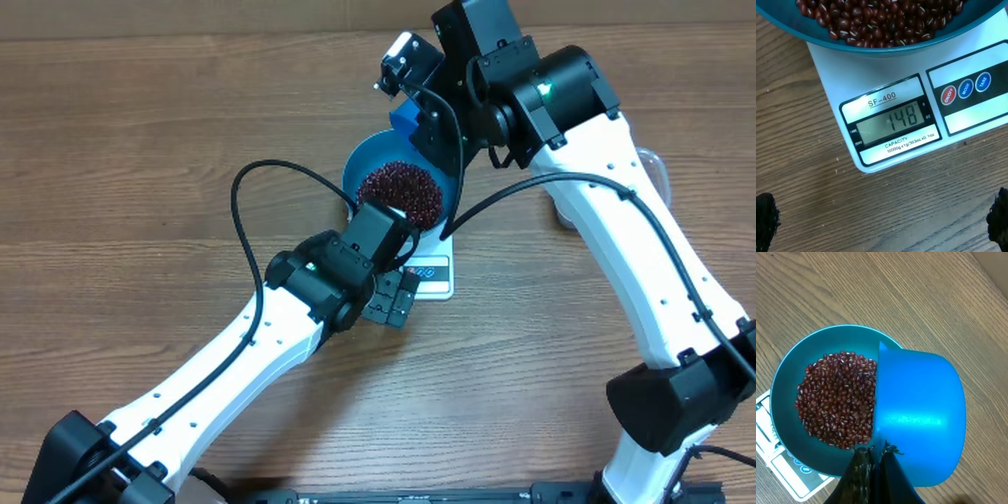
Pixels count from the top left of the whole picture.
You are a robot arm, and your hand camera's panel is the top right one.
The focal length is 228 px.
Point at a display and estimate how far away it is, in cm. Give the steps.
Pixel: (894, 122)
Edges: (860, 134), (919, 111)
Size in pixels = √((919 - 860)² + (134 - 111)²) = 63 px
Physical size ≈ 5.1 cm
Depth = focal length × physical size / size in pixels = 228 × 5.1 / 63 = 18.5 cm
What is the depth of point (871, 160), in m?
0.186
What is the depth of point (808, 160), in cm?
20.3
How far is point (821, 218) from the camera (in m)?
0.204
